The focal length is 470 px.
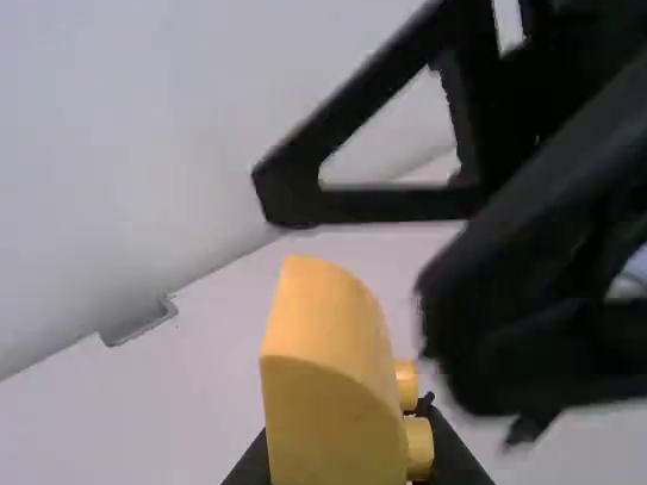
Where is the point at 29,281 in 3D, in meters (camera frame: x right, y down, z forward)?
(-0.245, 0.033, 0.399)

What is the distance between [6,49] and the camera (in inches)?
12.97

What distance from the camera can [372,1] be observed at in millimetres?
493

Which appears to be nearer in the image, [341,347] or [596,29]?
[341,347]

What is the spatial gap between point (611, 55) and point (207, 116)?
0.377m

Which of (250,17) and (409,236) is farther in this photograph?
(409,236)

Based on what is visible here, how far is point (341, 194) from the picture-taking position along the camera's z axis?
117 millimetres

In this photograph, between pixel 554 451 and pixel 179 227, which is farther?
pixel 179 227

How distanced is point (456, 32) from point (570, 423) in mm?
302

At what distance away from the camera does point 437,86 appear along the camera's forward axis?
61.2cm

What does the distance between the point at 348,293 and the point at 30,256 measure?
398 mm

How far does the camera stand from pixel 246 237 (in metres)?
0.522

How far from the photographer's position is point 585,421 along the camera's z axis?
0.313 m

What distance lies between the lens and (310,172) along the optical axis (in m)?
0.113

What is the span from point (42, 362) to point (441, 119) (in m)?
0.545

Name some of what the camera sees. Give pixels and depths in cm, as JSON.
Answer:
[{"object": "block", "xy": [333, 414], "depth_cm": 5.9}]

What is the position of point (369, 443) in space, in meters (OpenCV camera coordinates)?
(0.006, 0.027, 0.061)

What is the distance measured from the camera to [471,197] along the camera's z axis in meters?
0.131
